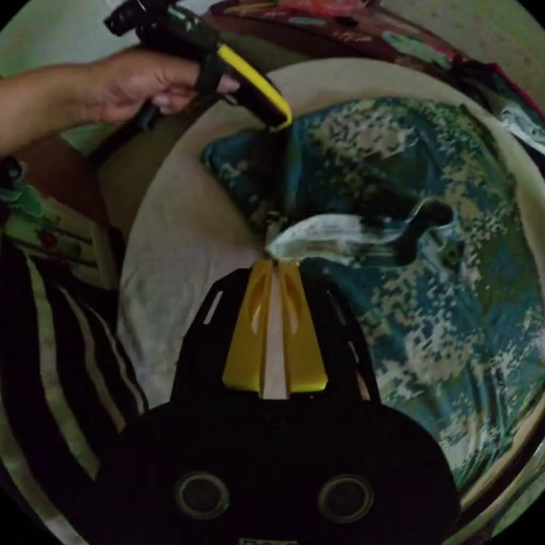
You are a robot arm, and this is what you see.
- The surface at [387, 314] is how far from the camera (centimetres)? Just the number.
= 18.3
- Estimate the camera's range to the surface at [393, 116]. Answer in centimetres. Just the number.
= 23.0
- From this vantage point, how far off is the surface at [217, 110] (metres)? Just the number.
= 0.257
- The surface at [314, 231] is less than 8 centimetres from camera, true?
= No
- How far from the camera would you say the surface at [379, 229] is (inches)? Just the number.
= 7.3
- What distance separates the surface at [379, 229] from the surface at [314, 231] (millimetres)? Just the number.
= 70
